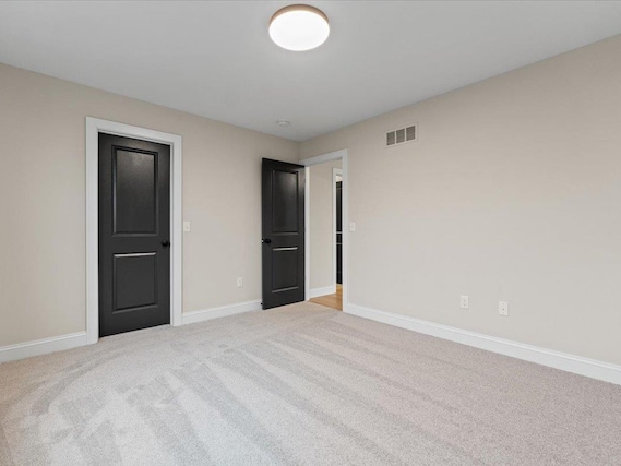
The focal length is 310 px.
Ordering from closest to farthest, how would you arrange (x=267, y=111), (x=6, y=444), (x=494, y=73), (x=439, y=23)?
(x=6, y=444)
(x=439, y=23)
(x=494, y=73)
(x=267, y=111)

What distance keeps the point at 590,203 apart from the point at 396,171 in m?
1.69

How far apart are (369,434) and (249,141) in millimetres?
3602

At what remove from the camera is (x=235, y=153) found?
3.97m

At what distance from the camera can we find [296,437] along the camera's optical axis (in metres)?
1.58

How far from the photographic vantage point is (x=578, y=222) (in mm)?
2413

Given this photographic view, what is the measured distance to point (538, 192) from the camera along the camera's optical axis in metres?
2.59

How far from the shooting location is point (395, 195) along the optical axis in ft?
11.7

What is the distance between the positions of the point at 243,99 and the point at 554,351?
3579 millimetres

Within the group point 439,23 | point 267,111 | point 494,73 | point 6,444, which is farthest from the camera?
point 267,111

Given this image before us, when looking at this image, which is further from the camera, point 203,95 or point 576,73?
point 203,95

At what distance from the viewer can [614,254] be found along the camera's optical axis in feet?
7.48

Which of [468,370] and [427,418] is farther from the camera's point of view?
[468,370]

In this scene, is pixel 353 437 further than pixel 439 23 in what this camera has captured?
No

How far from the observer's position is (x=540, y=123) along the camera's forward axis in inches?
102

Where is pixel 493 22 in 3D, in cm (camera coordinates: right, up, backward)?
(121, 140, -209)

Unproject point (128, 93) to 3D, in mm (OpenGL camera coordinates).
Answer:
(-1837, 1405, -2978)

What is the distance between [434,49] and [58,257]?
3.60m

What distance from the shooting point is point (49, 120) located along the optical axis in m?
2.60

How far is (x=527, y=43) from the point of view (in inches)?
91.6

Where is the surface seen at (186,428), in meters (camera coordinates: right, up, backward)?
(-0.67, -1.05, -1.61)

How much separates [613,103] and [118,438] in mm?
3782

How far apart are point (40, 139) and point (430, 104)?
12.2ft
